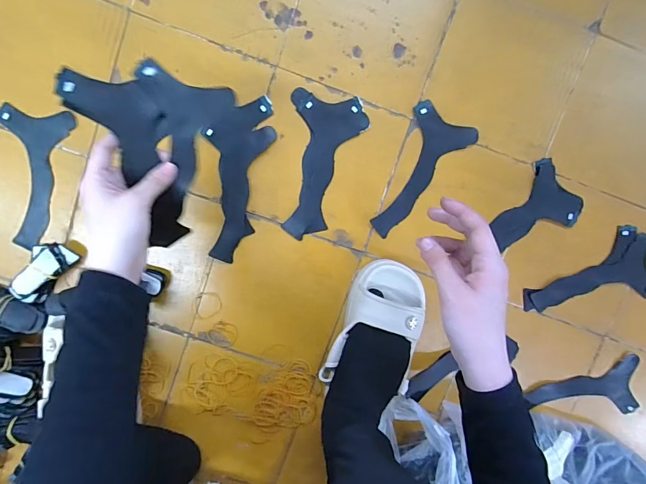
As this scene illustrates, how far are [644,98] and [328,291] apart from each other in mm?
522

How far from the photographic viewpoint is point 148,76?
0.358 m

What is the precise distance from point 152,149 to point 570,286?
59.3 cm

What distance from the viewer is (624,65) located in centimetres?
53.1

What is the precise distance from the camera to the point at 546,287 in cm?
55.4

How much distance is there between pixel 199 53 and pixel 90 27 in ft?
0.454

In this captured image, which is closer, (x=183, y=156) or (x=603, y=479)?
(x=183, y=156)

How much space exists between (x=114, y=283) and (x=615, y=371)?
2.309 feet

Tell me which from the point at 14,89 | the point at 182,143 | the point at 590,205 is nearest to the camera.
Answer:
the point at 182,143

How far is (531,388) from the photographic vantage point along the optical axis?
56.5 centimetres

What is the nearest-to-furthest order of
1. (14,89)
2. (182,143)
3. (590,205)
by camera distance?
(182,143) < (14,89) < (590,205)

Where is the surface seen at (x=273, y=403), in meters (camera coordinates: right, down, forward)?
(-0.074, 0.243, 0.555)

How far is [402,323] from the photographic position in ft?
1.598

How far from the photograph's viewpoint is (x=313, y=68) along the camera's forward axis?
1.655ft

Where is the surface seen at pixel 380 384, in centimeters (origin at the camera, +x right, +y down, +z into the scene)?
(7.5, 18.5, 48.2)

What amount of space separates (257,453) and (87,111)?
1.683 ft

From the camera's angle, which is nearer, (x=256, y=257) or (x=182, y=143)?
(x=182, y=143)

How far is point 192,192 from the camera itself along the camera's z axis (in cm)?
51.6

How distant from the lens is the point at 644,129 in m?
0.532

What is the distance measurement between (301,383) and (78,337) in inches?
13.00

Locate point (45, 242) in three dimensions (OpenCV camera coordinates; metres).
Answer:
(-0.386, 0.001, 0.513)

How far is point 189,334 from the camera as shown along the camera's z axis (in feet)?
1.786
